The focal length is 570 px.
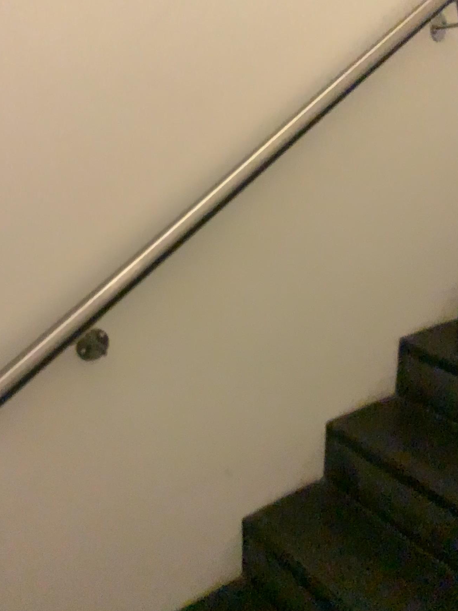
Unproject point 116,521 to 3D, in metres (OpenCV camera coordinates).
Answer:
(-0.22, 0.43, 1.17)

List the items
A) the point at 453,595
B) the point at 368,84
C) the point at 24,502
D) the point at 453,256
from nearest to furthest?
1. the point at 24,502
2. the point at 453,595
3. the point at 368,84
4. the point at 453,256

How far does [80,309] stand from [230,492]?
2.16 ft

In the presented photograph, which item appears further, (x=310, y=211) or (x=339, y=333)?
(x=339, y=333)

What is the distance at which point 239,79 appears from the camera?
1051 mm

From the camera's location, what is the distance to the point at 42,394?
100cm

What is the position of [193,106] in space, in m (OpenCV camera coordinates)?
(-0.06, -0.36, 1.01)

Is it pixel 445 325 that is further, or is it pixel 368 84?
pixel 445 325

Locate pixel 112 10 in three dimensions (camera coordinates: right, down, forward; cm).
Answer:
(-18, -46, 88)

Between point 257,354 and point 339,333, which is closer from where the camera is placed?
point 257,354

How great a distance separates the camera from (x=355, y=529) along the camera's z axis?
4.44ft

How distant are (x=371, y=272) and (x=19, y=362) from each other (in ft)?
2.99

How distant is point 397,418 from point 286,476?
1.08ft

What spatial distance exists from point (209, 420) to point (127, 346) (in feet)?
0.96

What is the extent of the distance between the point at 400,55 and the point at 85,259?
88 cm

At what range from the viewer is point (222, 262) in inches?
45.0

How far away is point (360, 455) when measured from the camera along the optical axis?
142cm

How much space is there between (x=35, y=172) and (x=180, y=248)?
30 centimetres

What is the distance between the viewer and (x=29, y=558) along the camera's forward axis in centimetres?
107

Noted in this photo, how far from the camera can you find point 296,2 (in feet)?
3.54

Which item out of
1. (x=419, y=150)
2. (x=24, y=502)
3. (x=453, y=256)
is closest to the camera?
(x=24, y=502)

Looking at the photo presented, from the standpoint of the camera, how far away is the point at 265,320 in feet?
4.13

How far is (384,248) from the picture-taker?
1.46 m
